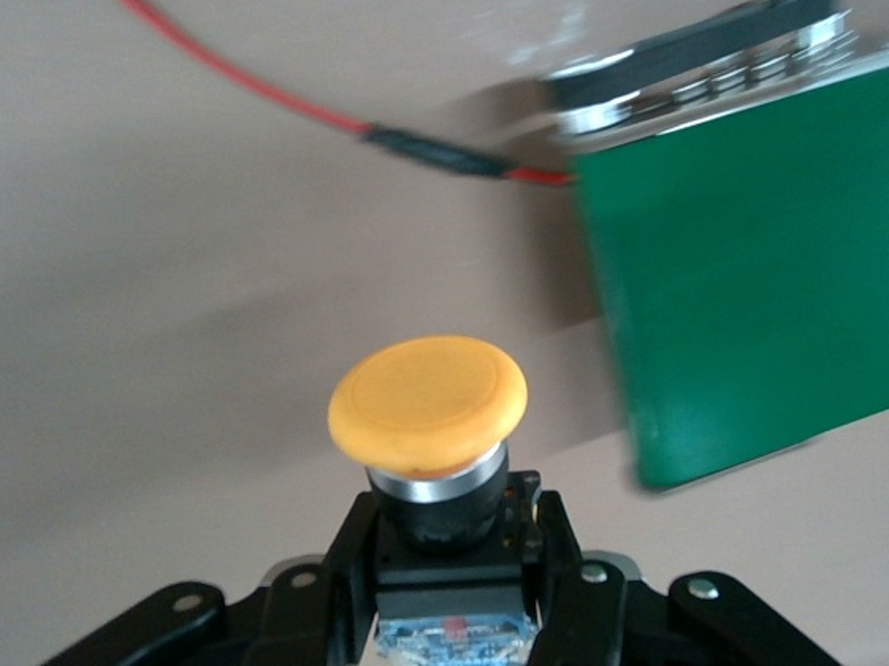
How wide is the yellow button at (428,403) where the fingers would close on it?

Close to 3.9 cm.

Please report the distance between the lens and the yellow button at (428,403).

11.9 cm.

